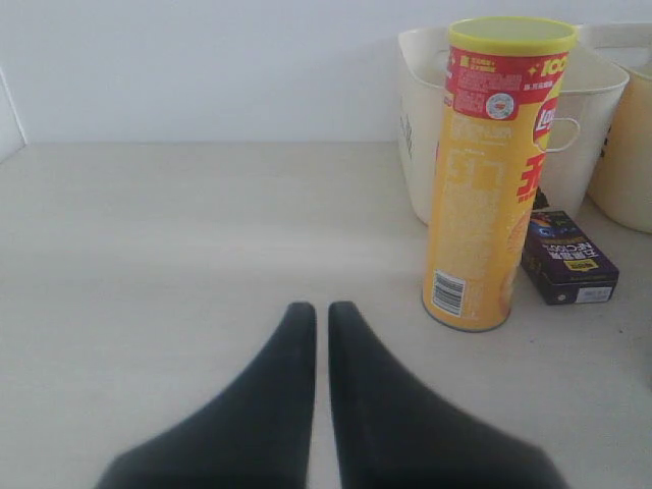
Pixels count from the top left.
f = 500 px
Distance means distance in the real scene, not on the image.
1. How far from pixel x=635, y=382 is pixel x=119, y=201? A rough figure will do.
Roughly 50cm
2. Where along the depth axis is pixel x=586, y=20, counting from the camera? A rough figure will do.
Roughly 59cm
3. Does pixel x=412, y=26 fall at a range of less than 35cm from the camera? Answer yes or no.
No
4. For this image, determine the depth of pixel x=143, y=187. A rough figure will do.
Roughly 58cm
